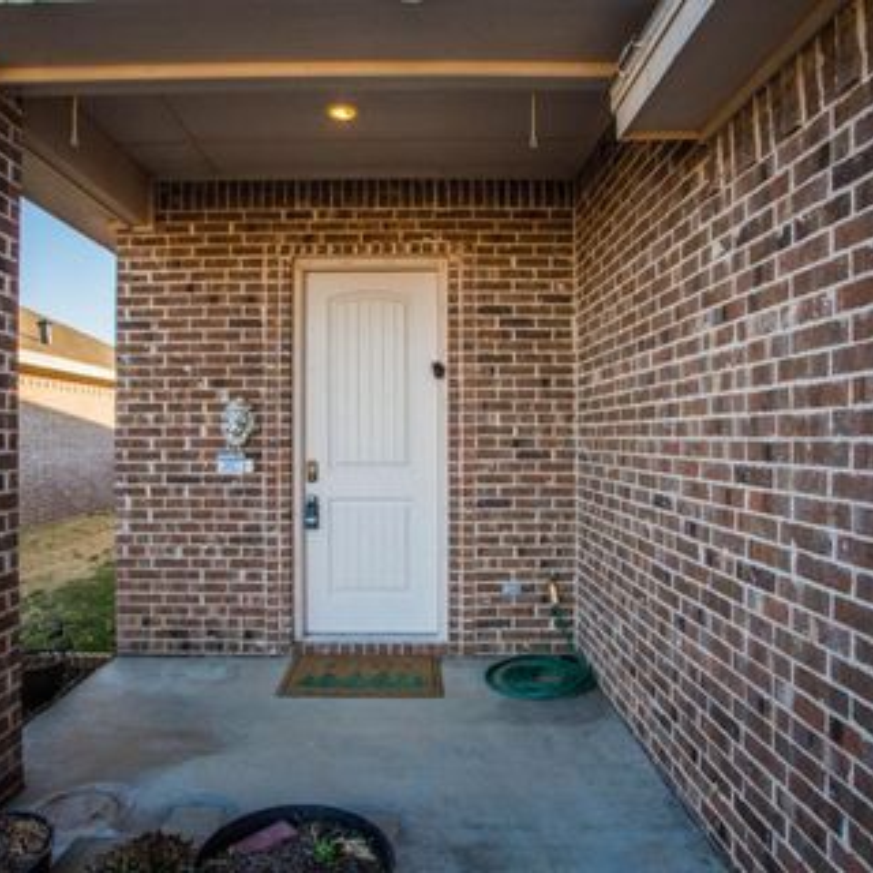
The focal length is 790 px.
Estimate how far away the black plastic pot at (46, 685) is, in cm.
388.1
